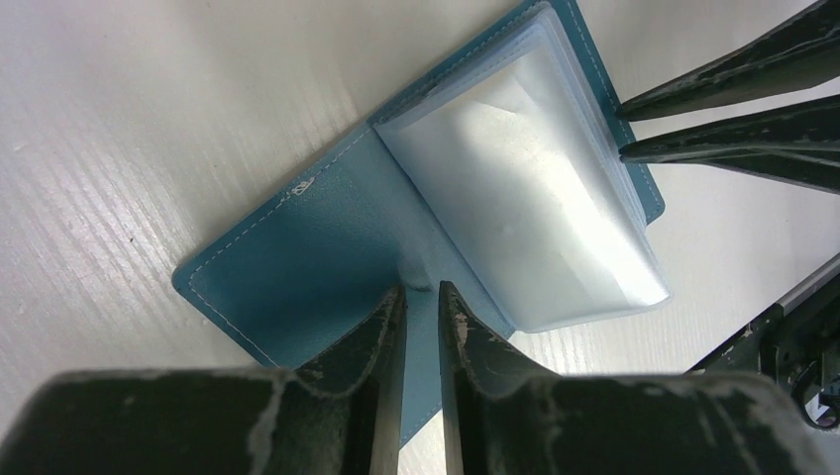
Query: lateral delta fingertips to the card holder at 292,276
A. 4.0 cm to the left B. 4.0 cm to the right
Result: A. 4.0 cm to the left
